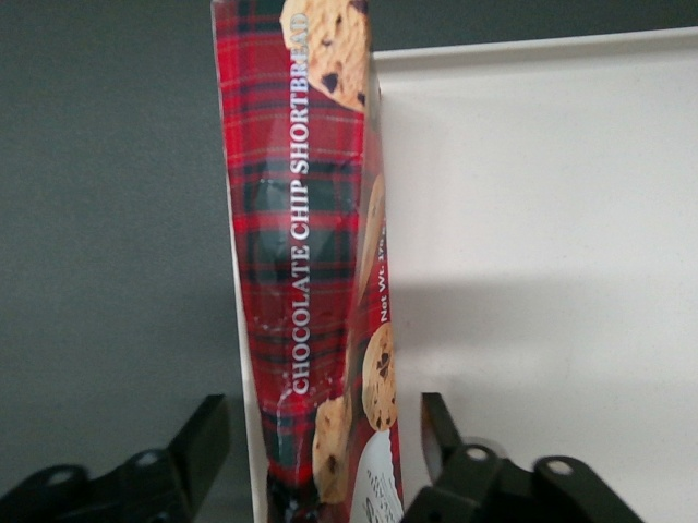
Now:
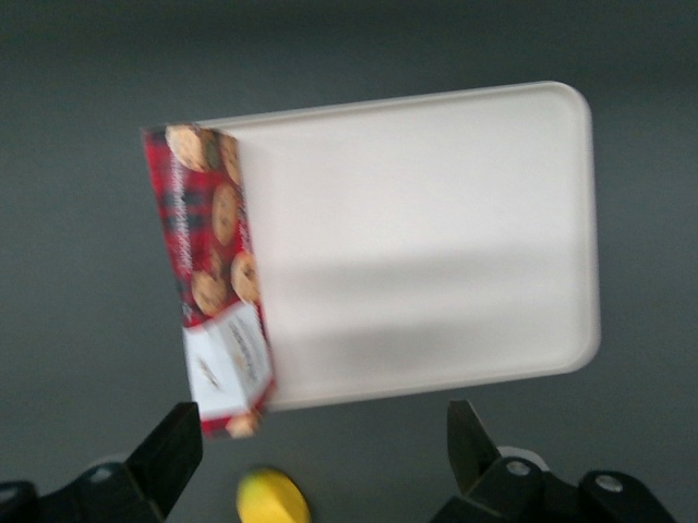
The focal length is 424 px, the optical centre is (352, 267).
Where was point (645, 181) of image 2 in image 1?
out of view
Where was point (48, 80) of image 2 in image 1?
out of view
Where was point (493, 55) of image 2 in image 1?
out of view
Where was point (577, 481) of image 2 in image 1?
on the gripper
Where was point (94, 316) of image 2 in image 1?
[53, 380]
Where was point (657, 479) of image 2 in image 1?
out of view
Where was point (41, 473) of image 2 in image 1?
out of view
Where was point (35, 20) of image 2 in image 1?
out of view
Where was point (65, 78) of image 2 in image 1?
out of view
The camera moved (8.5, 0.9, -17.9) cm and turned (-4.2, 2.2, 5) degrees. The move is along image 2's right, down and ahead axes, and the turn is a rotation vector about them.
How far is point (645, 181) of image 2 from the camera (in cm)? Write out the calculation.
Match in image 1: out of view, so can't triangulate
Estimated depth ≈ 37.3 cm
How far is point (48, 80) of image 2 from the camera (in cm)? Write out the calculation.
Match in image 1: out of view, so can't triangulate
Estimated depth ≈ 36.3 cm
